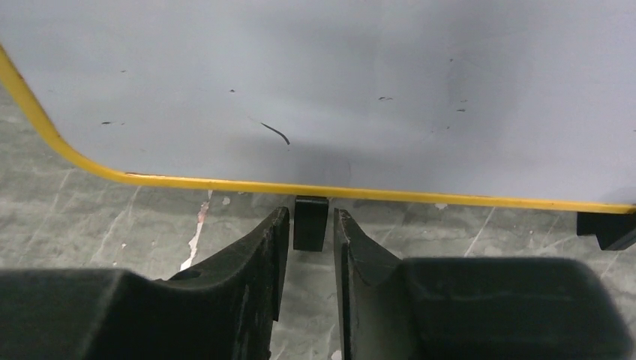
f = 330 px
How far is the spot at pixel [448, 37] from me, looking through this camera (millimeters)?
89 mm.

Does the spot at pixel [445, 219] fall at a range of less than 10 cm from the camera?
No.

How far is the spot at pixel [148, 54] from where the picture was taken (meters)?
0.093 m.

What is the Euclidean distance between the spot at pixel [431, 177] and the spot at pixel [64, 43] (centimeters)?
12.8 cm.

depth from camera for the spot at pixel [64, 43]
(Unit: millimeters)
91 mm.

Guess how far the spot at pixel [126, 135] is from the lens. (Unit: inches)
4.5 in.

